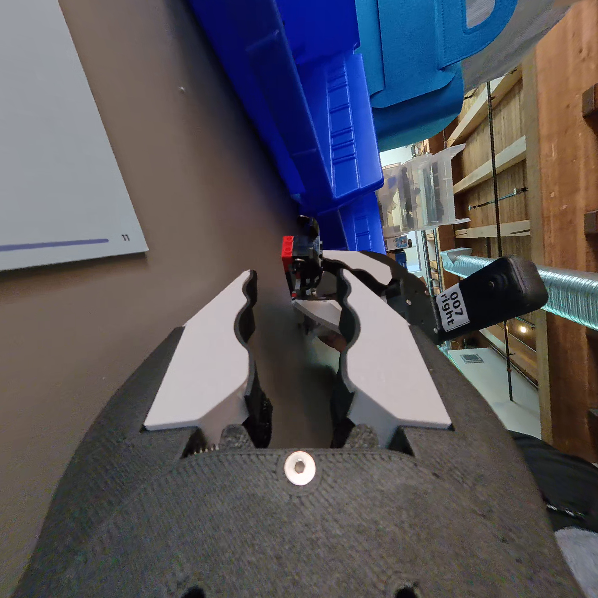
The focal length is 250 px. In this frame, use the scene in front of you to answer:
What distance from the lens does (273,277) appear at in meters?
0.218

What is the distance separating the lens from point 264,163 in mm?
237

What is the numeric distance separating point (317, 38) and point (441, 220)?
1454 mm

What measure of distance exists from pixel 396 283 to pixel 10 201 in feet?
0.807

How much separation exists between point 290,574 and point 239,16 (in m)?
0.229

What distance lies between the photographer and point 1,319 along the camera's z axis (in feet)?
0.195

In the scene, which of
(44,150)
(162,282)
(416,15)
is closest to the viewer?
(44,150)

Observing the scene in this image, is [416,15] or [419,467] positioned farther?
[416,15]

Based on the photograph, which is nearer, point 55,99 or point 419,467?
point 419,467

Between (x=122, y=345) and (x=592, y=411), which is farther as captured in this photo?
(x=592, y=411)

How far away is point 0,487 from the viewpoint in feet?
0.182

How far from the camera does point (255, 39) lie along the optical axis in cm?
15.0

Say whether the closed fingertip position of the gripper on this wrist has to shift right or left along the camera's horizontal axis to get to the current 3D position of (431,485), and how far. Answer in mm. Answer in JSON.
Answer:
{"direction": "right", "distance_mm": 25}

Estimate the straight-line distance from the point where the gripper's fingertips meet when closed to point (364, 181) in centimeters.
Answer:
16.9

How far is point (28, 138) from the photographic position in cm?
6.8

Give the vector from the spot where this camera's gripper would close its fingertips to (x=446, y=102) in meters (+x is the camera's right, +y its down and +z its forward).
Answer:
(0.255, -0.323, 0.281)

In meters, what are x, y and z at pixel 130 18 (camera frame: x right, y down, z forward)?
(-0.073, -0.121, 0.108)

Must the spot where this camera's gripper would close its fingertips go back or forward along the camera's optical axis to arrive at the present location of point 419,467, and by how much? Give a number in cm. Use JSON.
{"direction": "back", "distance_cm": 10.2}

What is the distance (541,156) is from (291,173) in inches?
161.02

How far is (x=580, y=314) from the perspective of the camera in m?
2.176

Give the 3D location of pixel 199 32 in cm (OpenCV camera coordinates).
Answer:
(-6.3, -16.8, 15.9)

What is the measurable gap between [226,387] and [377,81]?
0.562m

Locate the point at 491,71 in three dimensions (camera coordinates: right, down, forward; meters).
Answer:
(0.397, -0.468, 0.517)

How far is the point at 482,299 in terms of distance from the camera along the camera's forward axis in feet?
0.677

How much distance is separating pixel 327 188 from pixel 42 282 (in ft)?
0.766

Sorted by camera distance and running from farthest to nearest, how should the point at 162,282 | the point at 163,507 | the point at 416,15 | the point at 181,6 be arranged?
the point at 416,15
the point at 181,6
the point at 162,282
the point at 163,507

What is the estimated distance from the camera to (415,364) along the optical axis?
0.253 ft
